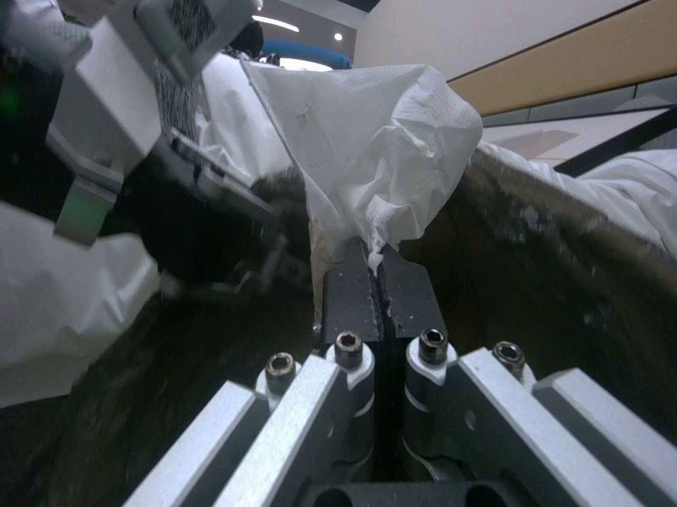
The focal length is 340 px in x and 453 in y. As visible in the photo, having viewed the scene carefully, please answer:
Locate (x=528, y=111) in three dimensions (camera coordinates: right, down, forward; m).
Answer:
(0.826, -0.462, 1.477)

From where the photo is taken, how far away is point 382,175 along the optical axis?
0.485ft

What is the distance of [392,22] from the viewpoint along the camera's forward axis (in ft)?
8.89

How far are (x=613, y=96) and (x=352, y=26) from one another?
2.76m

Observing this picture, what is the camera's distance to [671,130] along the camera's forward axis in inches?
26.81

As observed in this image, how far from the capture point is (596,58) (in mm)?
1216

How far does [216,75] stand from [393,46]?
252.9cm

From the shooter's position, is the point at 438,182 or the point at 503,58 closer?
the point at 438,182

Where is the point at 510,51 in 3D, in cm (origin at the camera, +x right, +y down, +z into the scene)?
(81.0, -71.0, 159.5)

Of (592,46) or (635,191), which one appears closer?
(635,191)

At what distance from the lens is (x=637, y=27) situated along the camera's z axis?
3.658 ft

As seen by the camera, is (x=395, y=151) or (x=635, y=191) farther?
(x=635, y=191)

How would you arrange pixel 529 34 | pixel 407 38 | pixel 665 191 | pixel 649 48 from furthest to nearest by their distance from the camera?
1. pixel 407 38
2. pixel 529 34
3. pixel 649 48
4. pixel 665 191

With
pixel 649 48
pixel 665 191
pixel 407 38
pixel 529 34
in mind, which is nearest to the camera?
pixel 665 191

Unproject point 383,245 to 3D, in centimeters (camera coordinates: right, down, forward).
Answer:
(1.8, -0.2, 14.1)

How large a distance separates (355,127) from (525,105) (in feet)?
5.35

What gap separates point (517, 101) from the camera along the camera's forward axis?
1531mm

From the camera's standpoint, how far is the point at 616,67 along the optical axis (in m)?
1.15

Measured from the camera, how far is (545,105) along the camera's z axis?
4.595ft

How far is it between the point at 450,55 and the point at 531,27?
0.57 metres

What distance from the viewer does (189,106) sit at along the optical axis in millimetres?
423

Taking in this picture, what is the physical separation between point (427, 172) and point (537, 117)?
156.2cm
